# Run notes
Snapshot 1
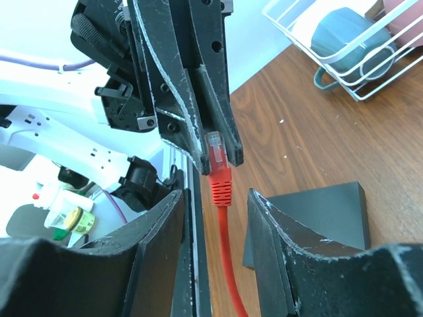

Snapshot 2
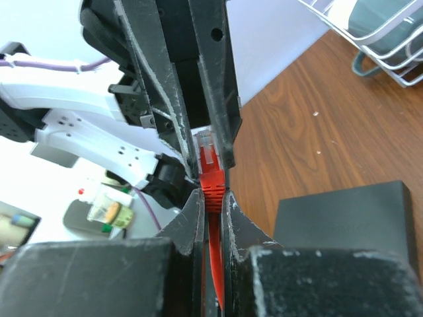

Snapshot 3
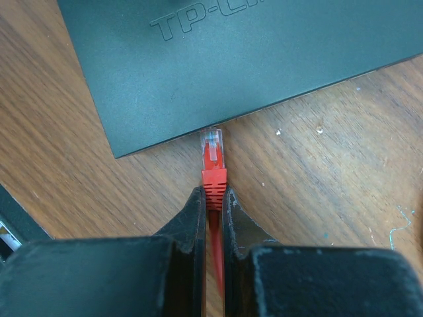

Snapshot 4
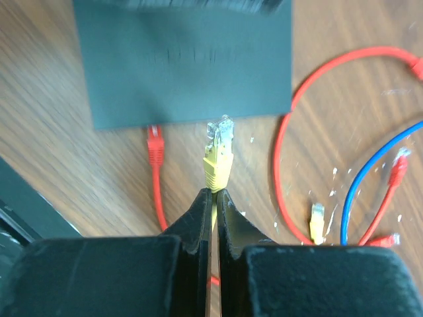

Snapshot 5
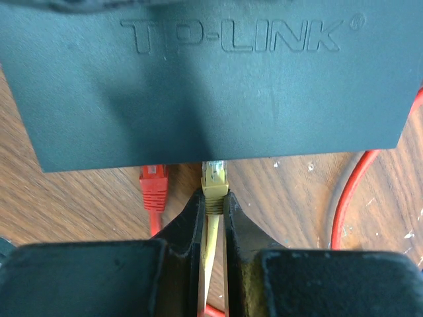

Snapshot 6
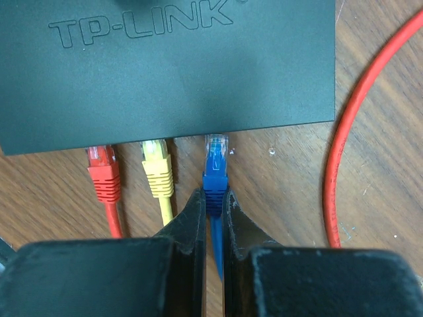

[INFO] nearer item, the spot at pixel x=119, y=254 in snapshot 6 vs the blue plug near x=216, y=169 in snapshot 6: spot at pixel x=119, y=254 in snapshot 6
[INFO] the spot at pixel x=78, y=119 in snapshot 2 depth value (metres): 0.44
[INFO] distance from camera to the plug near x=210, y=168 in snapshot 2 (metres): 0.13
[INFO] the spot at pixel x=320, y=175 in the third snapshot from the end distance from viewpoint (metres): 0.28
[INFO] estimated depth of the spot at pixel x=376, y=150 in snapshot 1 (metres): 0.34
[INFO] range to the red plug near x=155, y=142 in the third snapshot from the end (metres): 0.20
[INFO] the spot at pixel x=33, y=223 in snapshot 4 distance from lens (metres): 0.21
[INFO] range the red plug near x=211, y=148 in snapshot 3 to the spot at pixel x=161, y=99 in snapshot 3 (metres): 0.03
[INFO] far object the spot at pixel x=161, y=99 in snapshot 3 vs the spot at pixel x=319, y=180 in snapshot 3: spot at pixel x=319, y=180 in snapshot 3
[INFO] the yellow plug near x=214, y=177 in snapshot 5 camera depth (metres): 0.13
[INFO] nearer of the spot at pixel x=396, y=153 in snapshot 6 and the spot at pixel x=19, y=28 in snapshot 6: spot at pixel x=19, y=28 in snapshot 6
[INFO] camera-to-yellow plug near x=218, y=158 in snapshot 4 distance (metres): 0.11
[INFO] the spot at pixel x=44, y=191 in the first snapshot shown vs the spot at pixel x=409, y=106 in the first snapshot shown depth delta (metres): 0.50
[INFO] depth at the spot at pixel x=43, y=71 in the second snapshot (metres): 0.33
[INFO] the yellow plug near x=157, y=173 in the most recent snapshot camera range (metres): 0.13
